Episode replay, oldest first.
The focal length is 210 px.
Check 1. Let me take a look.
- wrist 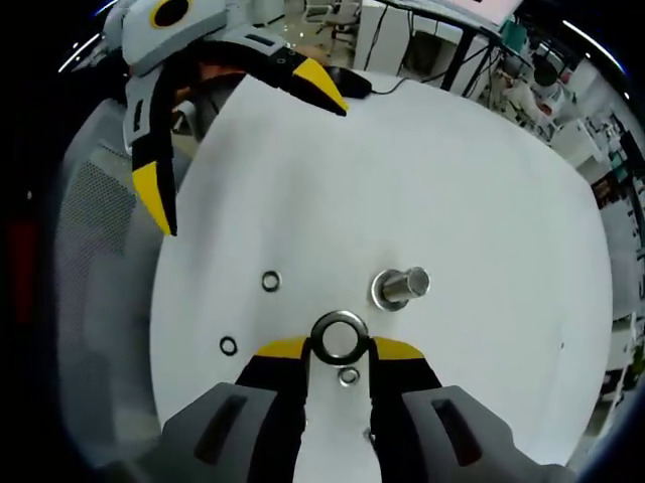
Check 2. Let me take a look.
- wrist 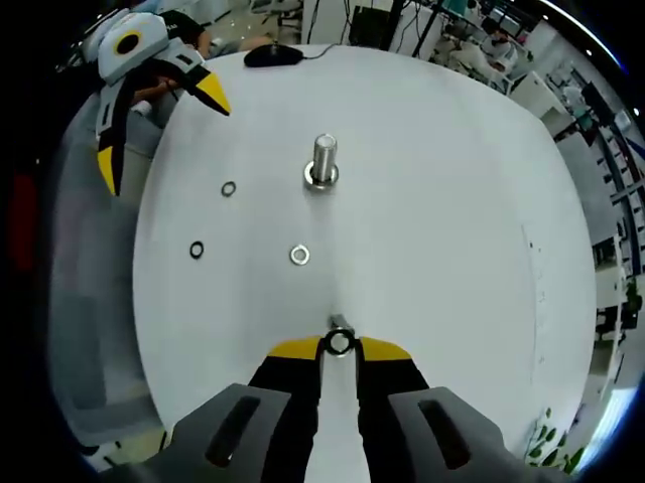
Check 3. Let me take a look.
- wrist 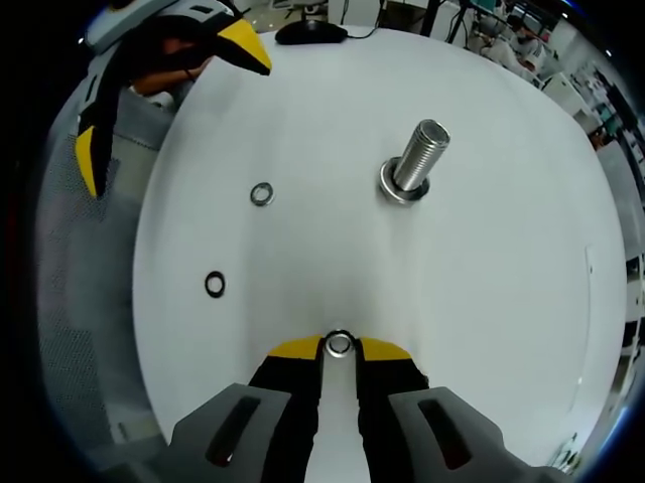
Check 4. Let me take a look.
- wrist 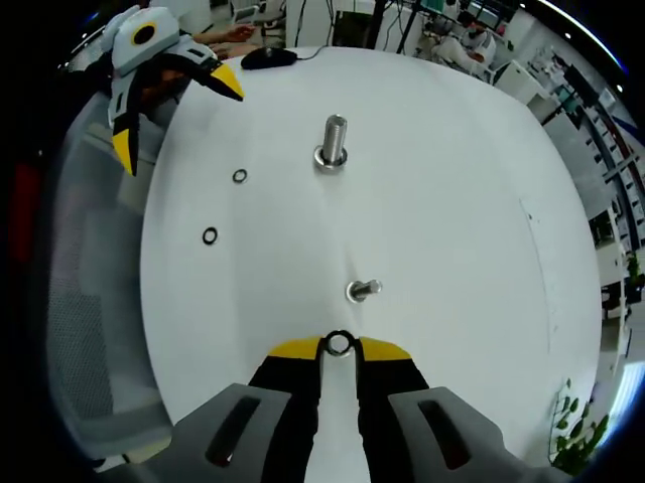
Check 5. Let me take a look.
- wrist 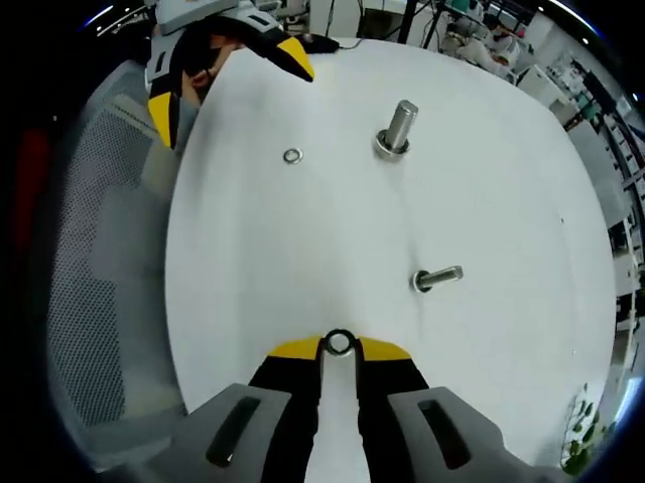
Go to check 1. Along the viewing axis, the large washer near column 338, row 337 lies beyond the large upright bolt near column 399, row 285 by 4 cm.
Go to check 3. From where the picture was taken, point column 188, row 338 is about 12 cm away.
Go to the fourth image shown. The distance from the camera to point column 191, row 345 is 16 cm.
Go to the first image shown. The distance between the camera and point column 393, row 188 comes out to 21 cm.
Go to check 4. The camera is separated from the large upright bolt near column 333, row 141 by 18 cm.
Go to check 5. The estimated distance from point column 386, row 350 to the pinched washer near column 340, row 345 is 5 cm.
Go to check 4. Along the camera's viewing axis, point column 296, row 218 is 21 cm out.
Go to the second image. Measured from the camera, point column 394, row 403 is 5 cm away.
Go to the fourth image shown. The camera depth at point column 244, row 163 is 22 cm.
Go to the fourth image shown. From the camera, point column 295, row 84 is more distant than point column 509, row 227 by 4 cm.
